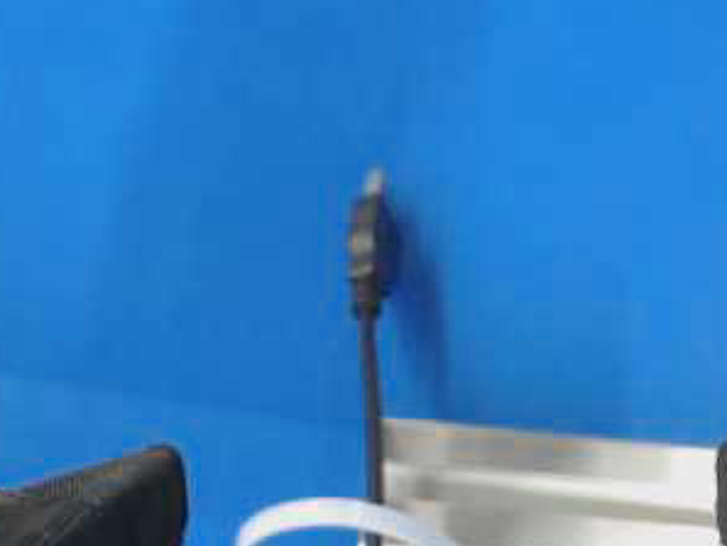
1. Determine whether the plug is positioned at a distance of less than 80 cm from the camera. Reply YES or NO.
YES
